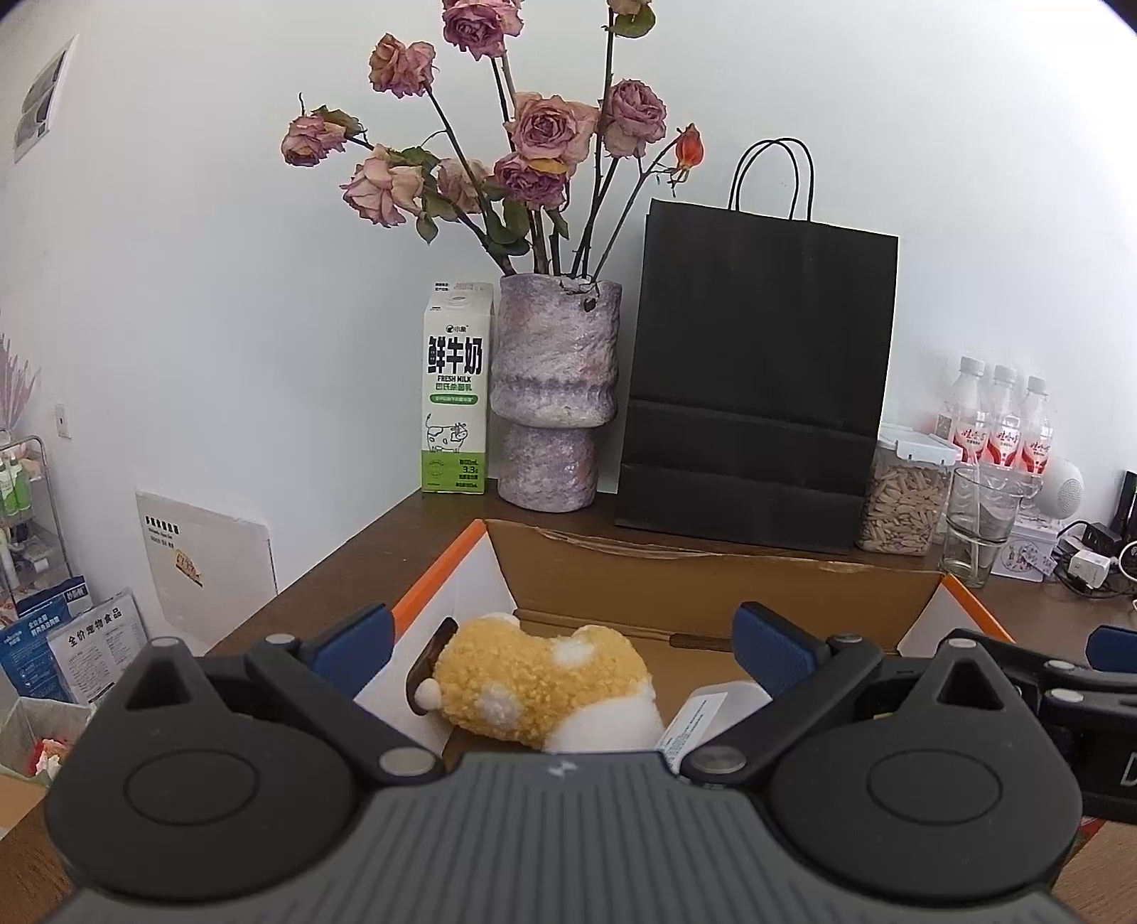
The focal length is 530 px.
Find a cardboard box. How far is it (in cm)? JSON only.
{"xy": [673, 601], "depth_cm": 34.0}
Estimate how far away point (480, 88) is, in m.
0.539
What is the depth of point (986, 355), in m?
0.503
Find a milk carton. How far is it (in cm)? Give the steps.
Pixel: (455, 322)
Opposite edges: (451, 492), (459, 283)
Apparent size = sqrt((459 - 451)^2 + (492 - 283)^2) = 209 px
Real size ≈ 23.4 cm
Distance = focal length * real size / apparent size = 530 * 23.4 / 209 = 59.3 cm
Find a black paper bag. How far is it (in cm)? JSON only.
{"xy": [764, 332], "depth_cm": 47.0}
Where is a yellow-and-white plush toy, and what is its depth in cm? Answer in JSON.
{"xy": [574, 694], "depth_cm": 21.9}
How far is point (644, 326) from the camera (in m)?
0.491
